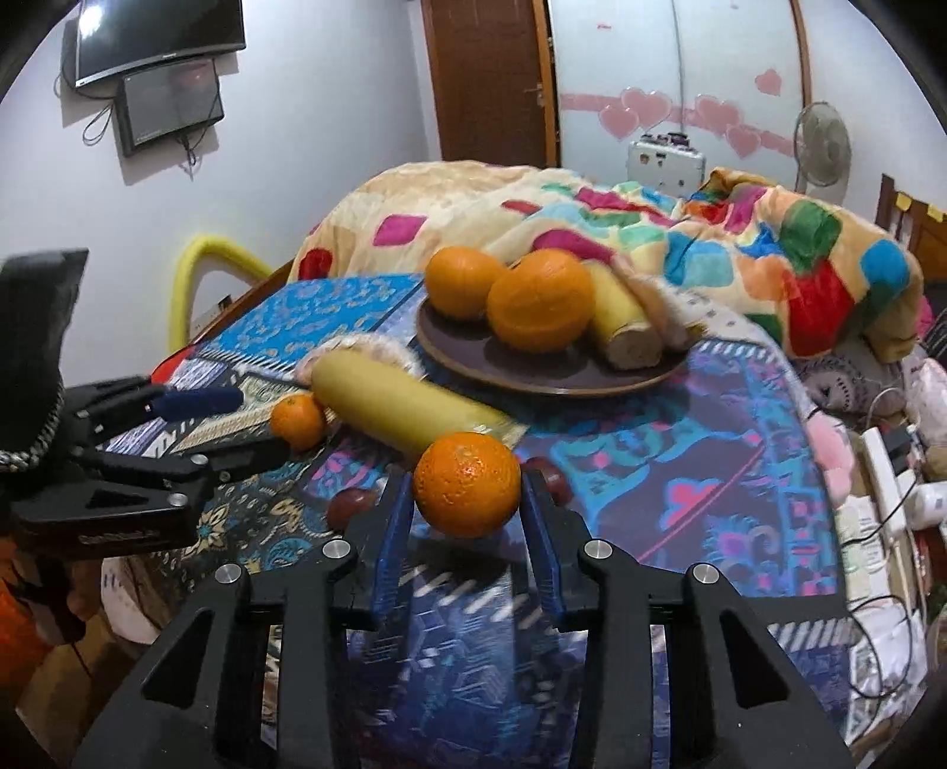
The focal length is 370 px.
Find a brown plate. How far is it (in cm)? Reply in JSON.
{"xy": [465, 348], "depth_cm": 23.6}
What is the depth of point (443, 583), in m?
0.125
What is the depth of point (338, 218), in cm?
69.1
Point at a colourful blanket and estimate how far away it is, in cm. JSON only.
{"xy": [715, 249], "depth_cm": 45.0}
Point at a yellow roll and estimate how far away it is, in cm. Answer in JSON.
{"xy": [383, 401], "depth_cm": 16.2}
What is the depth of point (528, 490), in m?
0.104
